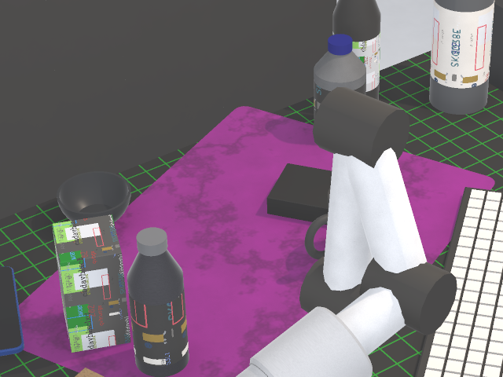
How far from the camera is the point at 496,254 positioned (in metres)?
1.649

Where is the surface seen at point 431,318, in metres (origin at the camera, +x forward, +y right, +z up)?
(1.252, 0.152, -0.110)

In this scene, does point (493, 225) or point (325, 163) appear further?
point (325, 163)

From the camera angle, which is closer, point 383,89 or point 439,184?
point 439,184

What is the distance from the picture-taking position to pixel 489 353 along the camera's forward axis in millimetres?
1520

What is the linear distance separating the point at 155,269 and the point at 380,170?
306mm

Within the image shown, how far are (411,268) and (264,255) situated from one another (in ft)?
1.497

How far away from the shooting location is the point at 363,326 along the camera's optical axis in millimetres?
1234

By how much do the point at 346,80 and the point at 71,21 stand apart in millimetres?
406

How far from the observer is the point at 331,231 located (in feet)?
4.304

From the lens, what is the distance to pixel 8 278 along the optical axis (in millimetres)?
1655

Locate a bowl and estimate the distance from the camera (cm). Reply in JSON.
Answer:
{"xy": [94, 195], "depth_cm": 177.6}

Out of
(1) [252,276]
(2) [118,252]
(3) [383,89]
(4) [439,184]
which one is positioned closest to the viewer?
(2) [118,252]

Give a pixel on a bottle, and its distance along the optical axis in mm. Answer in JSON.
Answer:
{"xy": [157, 307], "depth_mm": 1473}

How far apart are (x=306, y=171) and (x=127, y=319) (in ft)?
1.112

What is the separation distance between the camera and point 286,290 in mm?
1637

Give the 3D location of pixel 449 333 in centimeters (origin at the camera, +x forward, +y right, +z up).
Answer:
(154.4, 20.7, -15.1)

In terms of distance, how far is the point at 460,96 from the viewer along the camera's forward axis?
1.904 meters

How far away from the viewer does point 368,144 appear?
123.7 centimetres
